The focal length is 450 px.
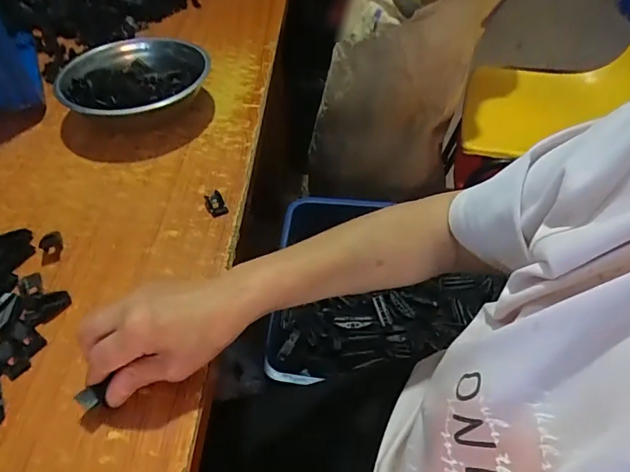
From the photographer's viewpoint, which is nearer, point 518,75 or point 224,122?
point 224,122

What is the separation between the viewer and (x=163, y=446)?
0.328 meters

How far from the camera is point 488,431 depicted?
0.255 m

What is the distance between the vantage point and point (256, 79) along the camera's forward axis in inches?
27.32

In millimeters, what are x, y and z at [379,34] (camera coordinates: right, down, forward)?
(114, -360, 822)

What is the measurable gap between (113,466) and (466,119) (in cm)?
111.0

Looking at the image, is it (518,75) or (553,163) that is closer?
(553,163)

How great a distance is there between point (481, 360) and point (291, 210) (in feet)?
2.261

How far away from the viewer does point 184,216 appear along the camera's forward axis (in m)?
0.493

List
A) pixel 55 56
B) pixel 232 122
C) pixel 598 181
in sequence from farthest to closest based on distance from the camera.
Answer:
pixel 55 56, pixel 232 122, pixel 598 181

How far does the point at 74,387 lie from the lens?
35.7cm

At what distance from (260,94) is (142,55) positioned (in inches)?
7.13

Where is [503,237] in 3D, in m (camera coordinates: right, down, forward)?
(0.137, 0.001, 0.337)

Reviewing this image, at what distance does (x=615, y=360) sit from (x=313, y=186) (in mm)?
1058

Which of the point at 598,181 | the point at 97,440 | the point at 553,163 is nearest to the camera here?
the point at 598,181

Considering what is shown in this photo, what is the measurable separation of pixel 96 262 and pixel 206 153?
0.649ft

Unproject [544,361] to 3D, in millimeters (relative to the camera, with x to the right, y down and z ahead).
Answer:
(117, 64, 235)

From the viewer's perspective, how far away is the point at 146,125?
22.85 inches

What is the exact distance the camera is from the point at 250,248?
990 millimetres

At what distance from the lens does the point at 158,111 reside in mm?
572

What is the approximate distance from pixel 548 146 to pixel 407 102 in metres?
0.643

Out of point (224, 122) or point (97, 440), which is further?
point (224, 122)

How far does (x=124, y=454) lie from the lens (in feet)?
1.066
